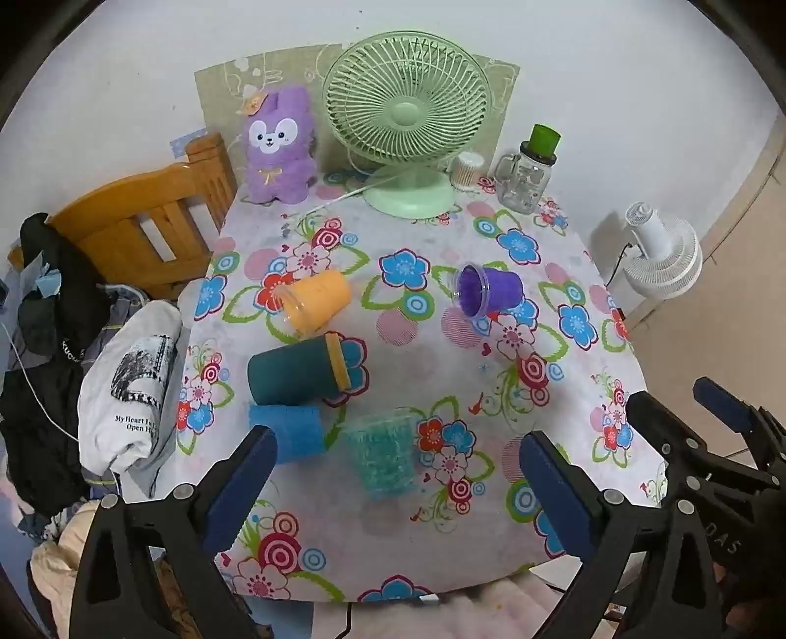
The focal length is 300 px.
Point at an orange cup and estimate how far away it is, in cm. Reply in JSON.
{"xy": [312, 300], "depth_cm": 33.3}
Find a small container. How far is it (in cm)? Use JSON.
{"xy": [470, 282], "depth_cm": 40.5}
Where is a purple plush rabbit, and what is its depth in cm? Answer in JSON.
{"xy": [279, 134], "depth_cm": 39.2}
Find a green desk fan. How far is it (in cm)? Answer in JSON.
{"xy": [407, 98], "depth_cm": 26.8}
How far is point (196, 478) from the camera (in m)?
0.280
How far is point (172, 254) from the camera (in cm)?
63.3
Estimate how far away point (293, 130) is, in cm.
39.5
